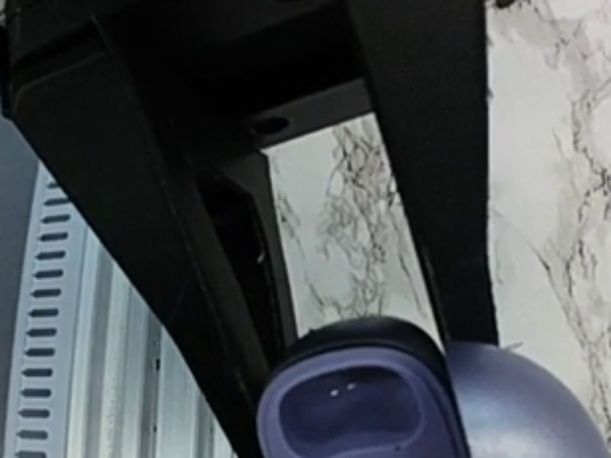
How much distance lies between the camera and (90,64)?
9.2 cm

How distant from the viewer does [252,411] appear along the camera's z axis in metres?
0.096

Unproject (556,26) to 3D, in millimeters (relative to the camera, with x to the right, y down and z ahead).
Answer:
(145, -119, 369)

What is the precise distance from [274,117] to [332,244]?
201mm

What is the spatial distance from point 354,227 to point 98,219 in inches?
9.77

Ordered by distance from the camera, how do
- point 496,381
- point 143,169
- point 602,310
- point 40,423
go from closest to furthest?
point 496,381, point 143,169, point 602,310, point 40,423

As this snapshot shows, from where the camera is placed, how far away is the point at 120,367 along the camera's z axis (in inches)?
12.94

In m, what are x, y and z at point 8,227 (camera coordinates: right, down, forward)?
(-0.172, -0.004, 0.374)

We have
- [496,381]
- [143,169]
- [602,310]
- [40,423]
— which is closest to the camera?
[496,381]

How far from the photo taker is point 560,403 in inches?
2.70

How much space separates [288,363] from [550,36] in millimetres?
339

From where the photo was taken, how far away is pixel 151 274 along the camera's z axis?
0.095 meters

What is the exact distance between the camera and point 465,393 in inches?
2.71

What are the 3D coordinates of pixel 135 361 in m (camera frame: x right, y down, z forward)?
(-0.085, 0.065, 0.329)

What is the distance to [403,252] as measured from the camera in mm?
328

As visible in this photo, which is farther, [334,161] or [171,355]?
[334,161]

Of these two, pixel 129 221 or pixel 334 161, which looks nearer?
pixel 129 221

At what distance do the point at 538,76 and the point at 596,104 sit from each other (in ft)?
0.114

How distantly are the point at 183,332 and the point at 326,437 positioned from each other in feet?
0.083

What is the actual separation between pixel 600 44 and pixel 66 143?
1.140 ft

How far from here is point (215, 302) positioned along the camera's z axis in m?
0.095

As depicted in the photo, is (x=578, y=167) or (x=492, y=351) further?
(x=578, y=167)

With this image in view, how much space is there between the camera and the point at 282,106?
0.436ft
